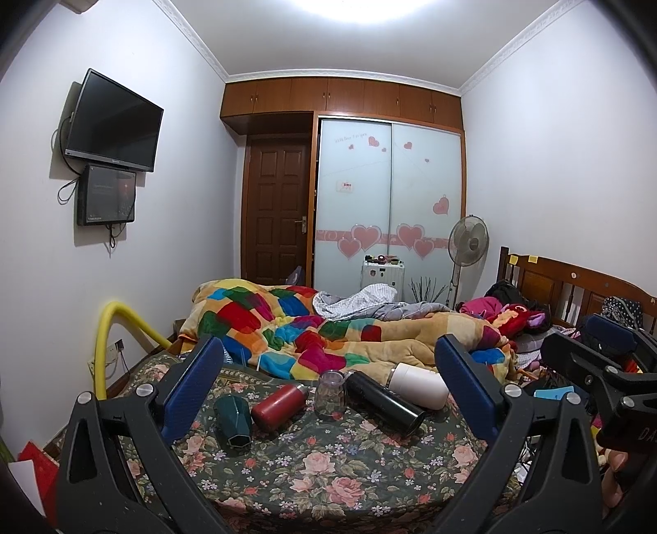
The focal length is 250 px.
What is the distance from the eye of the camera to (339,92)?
6.934 ft

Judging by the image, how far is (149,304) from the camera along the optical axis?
1.382m

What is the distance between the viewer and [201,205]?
210.4 cm

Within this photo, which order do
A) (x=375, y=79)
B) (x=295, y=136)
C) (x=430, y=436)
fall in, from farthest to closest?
(x=295, y=136)
(x=375, y=79)
(x=430, y=436)

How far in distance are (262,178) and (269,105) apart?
96.3cm

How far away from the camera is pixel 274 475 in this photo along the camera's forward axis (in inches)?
12.04

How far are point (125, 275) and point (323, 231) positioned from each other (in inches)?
68.87

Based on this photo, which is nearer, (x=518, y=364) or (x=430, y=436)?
(x=430, y=436)

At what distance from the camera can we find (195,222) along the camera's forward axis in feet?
6.640

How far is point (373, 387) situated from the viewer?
1.577ft

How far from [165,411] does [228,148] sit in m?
3.065

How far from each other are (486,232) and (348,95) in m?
1.839

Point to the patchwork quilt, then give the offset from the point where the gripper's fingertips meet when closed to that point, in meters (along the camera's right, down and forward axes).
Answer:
(288, 324), offset (-0.183, 0.233, 0.968)

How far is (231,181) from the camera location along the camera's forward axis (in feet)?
9.110

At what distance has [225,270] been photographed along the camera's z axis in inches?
109.91

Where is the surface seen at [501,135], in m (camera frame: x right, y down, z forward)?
(1.417, -1.063, 1.521)

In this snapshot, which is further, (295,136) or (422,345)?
(295,136)

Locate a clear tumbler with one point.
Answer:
(330, 397)

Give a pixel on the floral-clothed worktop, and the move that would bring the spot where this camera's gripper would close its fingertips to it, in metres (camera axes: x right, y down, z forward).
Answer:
(328,472), offset (-0.001, 0.316, 0.189)

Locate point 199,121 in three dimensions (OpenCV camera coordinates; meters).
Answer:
(-1.170, -1.296, 1.796)

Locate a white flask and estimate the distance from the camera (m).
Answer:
[419,385], 0.467 m

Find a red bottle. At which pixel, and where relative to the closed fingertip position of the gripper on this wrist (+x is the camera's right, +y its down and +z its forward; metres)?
[279,405], offset (-0.096, 0.238, 0.300)

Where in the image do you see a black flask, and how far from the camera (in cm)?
[384, 405], 43.4 cm
